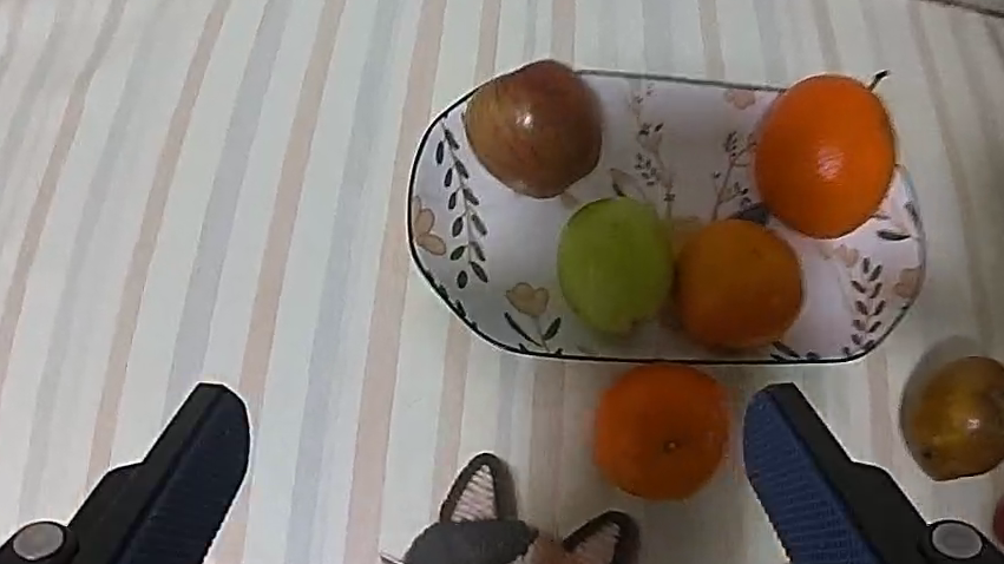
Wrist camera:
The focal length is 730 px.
If the large orange at (825, 143) got shoved toward the green apple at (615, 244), would it move to the right from the camera's view?
a) yes
b) no

b)

If the image is given a quarter turn counterclockwise, would the green apple end up above or below the large orange at (825, 143)?
a) above
b) below

b)

If the photo is revealed on screen with a downward wipe, which of the large orange at (825, 143) or the green apple shows up first?
a) the green apple
b) the large orange

b)

Starting at the middle of the photo, does the path to the floral plate at (680, 143) head towards or away from the right border?
a) away from
b) towards

b)

